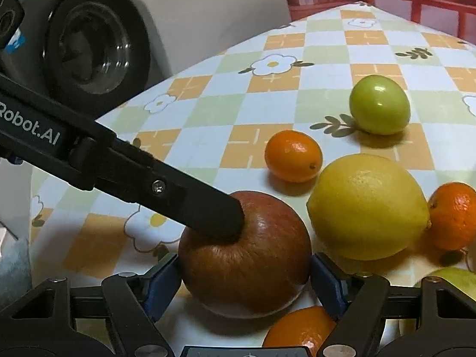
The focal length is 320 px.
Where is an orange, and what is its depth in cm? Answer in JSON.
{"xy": [293, 154], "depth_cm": 20.3}
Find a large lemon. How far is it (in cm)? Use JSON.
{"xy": [366, 206], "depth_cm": 13.9}
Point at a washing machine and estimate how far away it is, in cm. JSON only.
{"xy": [78, 48], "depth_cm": 100.3}
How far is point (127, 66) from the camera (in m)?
1.032
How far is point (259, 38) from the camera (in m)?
0.428
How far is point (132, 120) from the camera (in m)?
0.349
